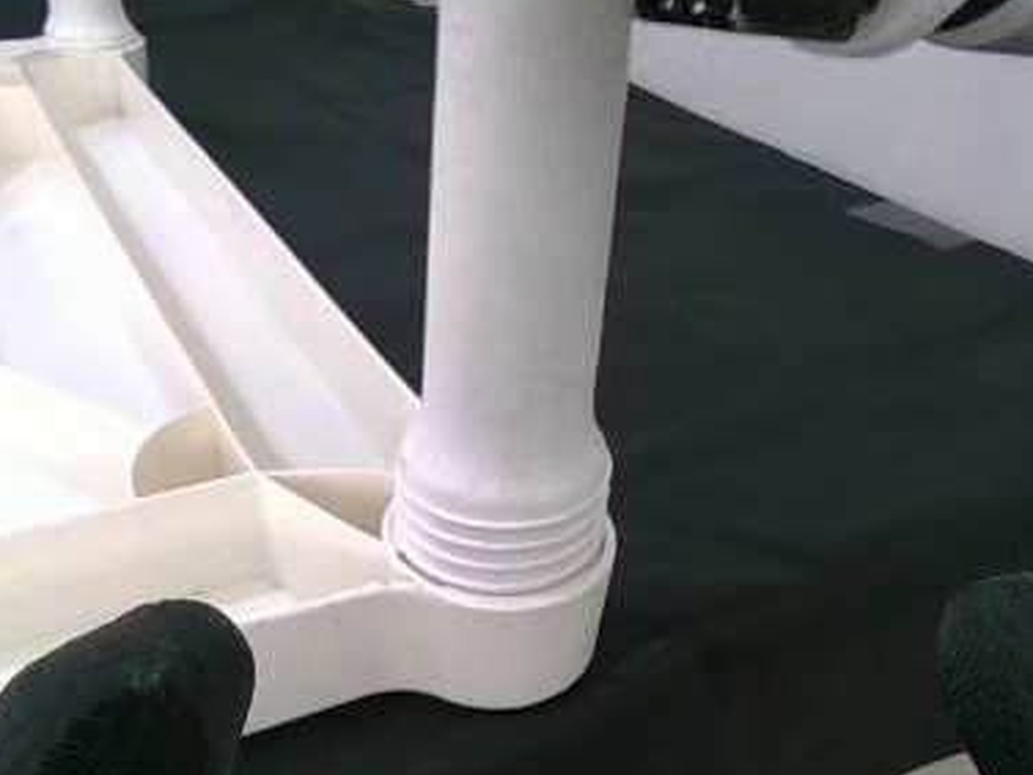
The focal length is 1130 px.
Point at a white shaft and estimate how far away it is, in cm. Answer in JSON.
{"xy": [501, 504], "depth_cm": 25.9}
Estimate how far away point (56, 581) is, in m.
0.254
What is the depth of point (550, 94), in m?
0.208
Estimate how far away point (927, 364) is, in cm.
46.2
